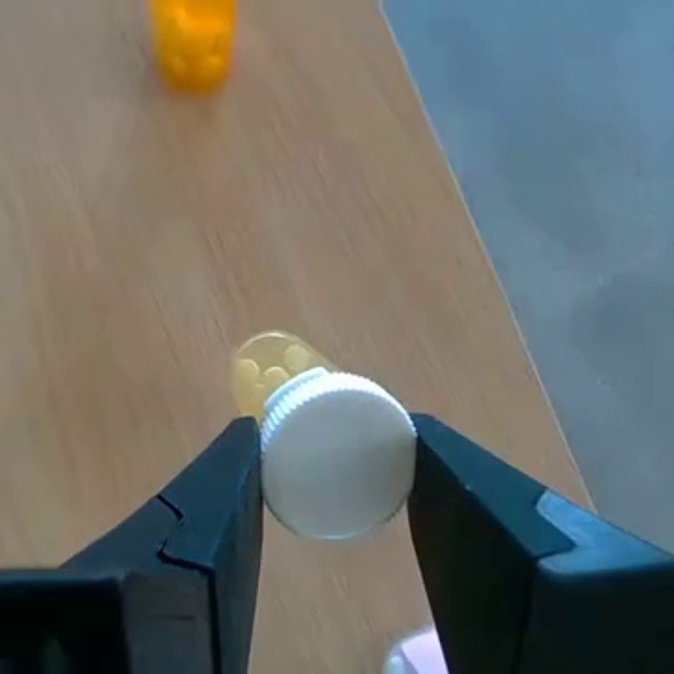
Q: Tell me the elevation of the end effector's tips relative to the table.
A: 6.7 cm.
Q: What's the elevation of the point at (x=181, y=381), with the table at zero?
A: 0.0 cm.
